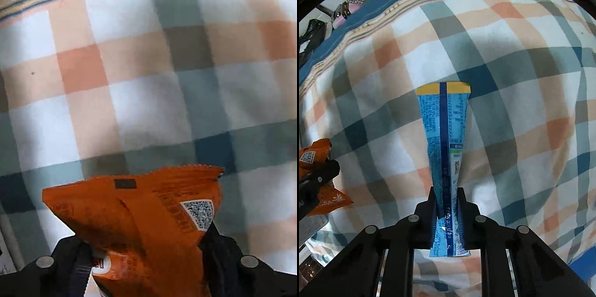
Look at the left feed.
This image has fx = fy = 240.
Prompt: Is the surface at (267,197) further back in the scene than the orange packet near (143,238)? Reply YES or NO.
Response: YES

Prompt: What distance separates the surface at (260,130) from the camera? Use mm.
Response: 151 mm from the camera.

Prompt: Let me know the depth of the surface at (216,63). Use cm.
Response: I'd estimate 14.5 cm.

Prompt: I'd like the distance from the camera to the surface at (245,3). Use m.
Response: About 0.141 m from the camera.

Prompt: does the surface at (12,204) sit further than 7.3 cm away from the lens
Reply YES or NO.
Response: YES

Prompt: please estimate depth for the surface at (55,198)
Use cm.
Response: The camera is 8.6 cm from the surface at (55,198).

